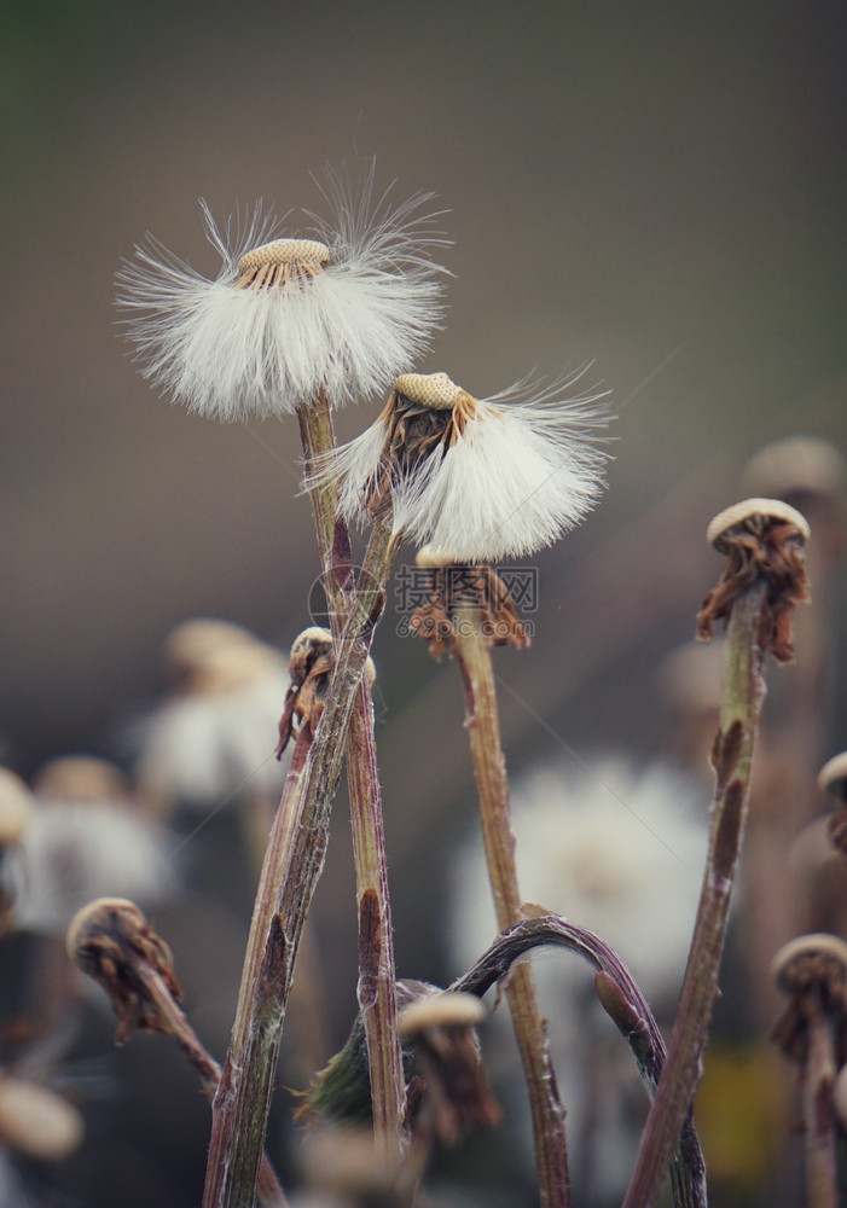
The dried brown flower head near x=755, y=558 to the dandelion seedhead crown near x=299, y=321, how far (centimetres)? Around 5.4 cm.
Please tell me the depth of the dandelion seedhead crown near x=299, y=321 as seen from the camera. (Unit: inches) Around 6.5 in.
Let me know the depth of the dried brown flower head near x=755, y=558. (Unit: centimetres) Around 14.3 cm.
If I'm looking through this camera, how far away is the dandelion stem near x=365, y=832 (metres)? Around 0.159 m.
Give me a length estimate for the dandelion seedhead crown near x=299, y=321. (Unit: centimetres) Around 3.3 cm.
